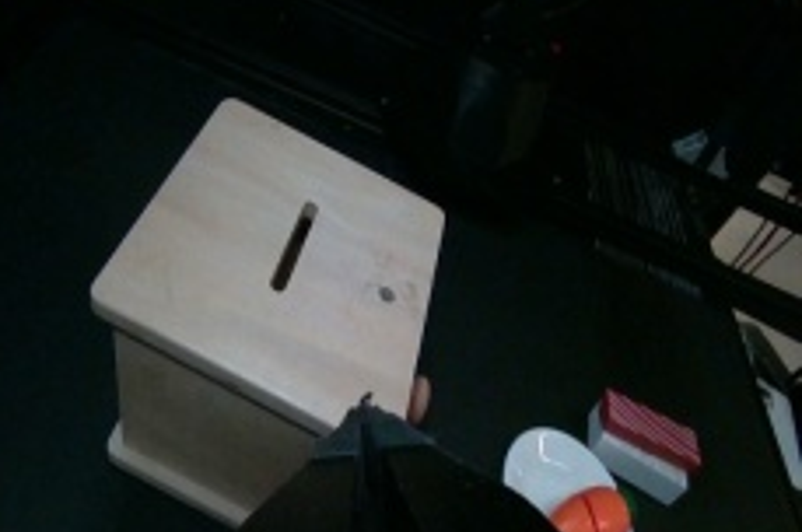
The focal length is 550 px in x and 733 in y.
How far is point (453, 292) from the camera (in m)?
0.469
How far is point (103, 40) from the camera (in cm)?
50.8
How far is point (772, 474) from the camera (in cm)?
46.8
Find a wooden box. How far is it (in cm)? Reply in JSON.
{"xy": [274, 281], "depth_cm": 27.8}
